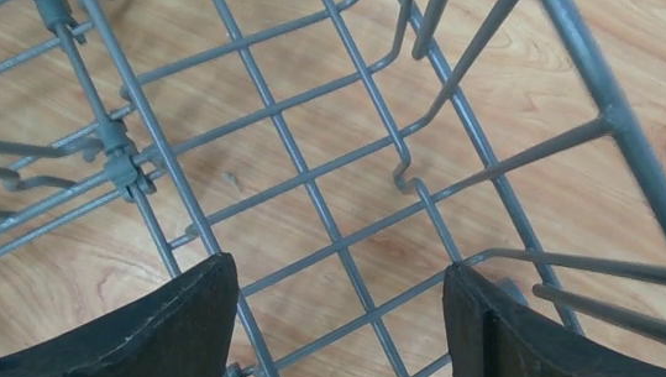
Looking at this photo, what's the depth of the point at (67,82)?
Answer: Approximately 257 millimeters
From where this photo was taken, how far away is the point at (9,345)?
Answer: Approximately 249 millimeters
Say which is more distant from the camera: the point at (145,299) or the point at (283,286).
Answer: The point at (283,286)
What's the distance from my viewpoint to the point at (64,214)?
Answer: Approximately 246 millimeters
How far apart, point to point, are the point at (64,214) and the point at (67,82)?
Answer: Approximately 63 millimeters
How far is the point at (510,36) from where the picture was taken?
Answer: Approximately 255 millimeters
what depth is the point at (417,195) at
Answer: Approximately 250 millimeters
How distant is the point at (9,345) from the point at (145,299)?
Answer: Approximately 185 millimeters
